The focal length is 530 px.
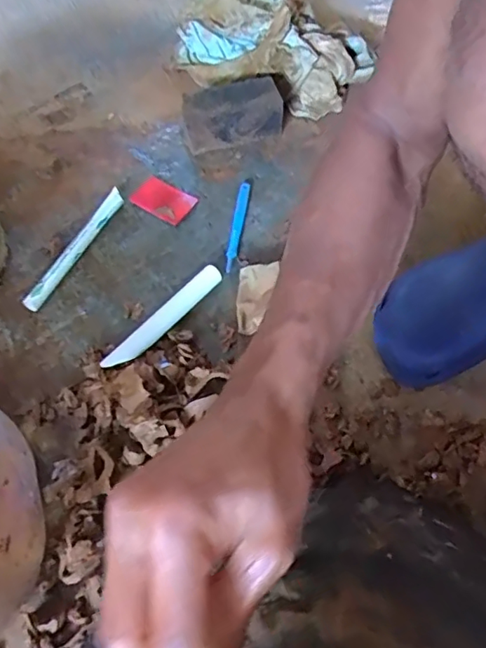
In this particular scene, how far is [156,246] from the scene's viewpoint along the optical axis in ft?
1.951

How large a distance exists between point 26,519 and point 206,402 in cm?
16.8

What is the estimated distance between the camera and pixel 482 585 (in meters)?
0.330

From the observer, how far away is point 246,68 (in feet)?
2.237

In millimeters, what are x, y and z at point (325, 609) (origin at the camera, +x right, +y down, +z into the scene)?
(52, 178, 332)

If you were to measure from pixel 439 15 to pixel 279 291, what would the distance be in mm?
162

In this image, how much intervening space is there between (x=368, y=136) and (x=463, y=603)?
29.7cm

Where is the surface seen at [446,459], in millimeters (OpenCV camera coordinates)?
(174, 115, 451)

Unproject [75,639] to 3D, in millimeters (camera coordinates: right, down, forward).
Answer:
(-128, 242, 409)

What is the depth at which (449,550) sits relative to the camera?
34.3cm

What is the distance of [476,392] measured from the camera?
49.1 cm

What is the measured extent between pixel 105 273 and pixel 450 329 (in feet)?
1.181

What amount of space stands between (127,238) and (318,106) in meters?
0.300

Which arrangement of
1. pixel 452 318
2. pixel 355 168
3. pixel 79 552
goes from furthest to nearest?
1. pixel 452 318
2. pixel 79 552
3. pixel 355 168

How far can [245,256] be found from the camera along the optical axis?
22.41 inches

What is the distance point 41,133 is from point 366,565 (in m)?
0.641

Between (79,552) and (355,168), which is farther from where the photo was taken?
(79,552)

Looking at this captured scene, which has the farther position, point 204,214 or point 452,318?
point 204,214

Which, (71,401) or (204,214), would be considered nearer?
(71,401)

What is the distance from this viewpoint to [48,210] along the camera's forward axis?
62.5cm

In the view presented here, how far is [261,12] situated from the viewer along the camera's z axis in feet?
2.165

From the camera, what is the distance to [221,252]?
1.929ft

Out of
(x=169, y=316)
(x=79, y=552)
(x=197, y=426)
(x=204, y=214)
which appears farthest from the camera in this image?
(x=204, y=214)
